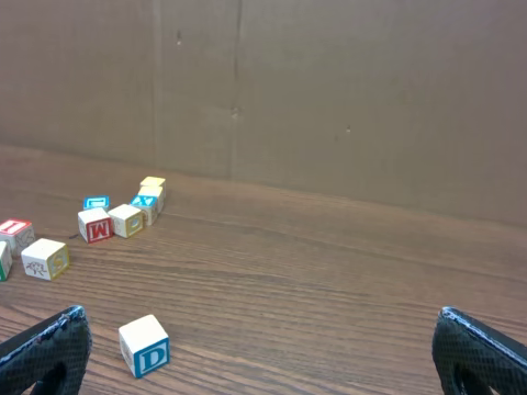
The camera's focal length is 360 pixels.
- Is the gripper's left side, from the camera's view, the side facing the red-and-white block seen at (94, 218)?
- Yes.
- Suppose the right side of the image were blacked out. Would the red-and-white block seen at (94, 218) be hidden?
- No.
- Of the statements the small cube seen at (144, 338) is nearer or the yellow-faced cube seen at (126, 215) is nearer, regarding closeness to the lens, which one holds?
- The small cube is nearer.
